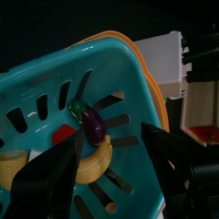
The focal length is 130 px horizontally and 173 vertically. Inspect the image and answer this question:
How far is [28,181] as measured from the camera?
6.9 cm

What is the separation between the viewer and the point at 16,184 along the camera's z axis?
0.07 m

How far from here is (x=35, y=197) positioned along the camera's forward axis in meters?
0.07

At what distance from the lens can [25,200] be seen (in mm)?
68

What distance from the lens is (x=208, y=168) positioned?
0.236 ft

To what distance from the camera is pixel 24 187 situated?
0.07m

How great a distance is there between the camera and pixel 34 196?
6.8 centimetres

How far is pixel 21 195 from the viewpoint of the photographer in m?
0.07
